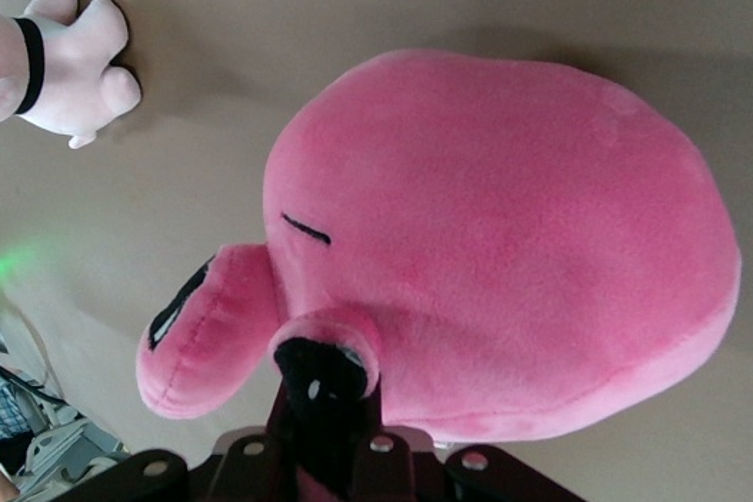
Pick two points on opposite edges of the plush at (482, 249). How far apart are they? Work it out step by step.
True size ≈ 14.7 cm
Opposite edges: (266, 231), (739, 272)
Size in the image = sqrt((739 - 266)^2 + (272 - 231)^2) = 475 px
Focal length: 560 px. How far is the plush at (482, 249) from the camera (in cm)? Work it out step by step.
Distance from the camera = focal length * true size / size in the image = 560 * 14.7 / 475 = 17.3 cm
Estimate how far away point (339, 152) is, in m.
0.174
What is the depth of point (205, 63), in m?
0.420
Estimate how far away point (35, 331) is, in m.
0.931
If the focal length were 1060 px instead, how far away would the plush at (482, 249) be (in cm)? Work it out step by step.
Distance from the camera = focal length * true size / size in the image = 1060 * 14.7 / 475 = 32.8 cm
